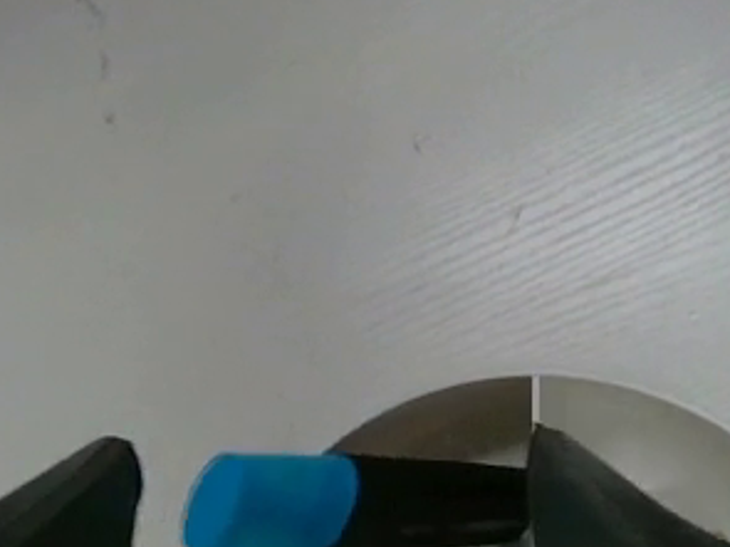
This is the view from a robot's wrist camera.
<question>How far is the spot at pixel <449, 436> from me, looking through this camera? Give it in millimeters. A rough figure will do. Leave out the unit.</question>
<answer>229</answer>
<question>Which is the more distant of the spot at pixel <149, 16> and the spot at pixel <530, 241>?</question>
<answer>spot at pixel <149, 16></answer>
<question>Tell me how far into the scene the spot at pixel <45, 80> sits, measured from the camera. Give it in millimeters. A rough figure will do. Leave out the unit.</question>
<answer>373</answer>
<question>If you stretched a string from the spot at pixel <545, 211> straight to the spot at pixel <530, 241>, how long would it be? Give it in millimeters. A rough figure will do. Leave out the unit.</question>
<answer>11</answer>
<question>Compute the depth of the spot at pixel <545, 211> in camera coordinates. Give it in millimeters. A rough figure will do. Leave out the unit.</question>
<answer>313</answer>
